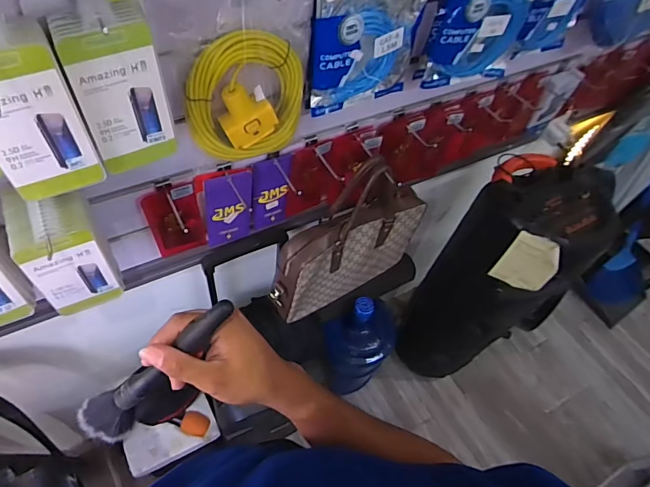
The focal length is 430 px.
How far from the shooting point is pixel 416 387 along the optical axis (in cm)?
155.0

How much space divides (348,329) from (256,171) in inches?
26.96

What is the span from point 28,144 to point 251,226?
0.463 meters

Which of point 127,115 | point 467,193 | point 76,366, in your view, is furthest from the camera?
point 467,193

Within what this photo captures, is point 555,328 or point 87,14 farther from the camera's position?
point 555,328

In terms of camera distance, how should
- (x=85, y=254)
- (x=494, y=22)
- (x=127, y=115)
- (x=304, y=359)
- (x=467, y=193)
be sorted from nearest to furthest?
(x=127, y=115) → (x=85, y=254) → (x=494, y=22) → (x=304, y=359) → (x=467, y=193)

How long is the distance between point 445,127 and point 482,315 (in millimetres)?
563

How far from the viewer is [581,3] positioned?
2.529 feet

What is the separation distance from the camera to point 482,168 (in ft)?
3.666

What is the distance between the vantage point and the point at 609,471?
144.8cm

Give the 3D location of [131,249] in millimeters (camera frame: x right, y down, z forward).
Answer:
(-338, 10, 716)

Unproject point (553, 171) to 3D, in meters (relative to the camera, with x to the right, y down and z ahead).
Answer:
(0.506, -0.162, 1.005)

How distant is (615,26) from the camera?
82.6 centimetres

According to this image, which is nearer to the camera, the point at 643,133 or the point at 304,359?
the point at 304,359

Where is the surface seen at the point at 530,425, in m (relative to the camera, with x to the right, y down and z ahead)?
(0.691, 0.621, 1.525)

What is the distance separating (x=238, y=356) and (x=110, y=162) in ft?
0.949

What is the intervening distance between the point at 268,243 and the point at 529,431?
1.191 metres

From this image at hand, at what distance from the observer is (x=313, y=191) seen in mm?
827

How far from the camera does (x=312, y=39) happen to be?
22.54 inches

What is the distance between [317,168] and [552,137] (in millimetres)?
776

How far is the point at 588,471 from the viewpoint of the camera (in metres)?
1.465

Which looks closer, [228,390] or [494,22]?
[228,390]

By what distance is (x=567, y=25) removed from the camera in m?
0.798
